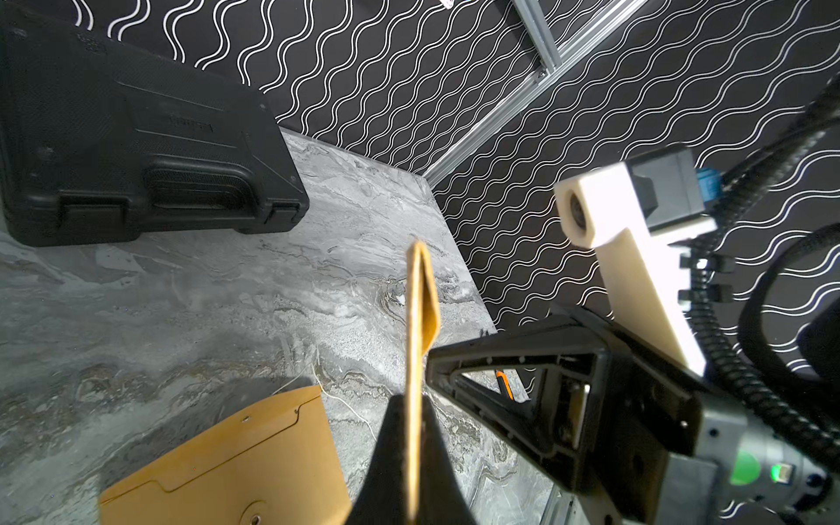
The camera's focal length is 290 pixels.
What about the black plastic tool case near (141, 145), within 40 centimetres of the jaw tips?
yes
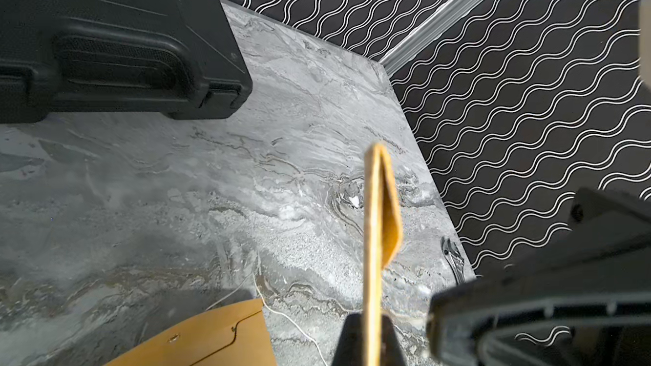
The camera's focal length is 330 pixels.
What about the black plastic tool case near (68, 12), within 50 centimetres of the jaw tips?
yes
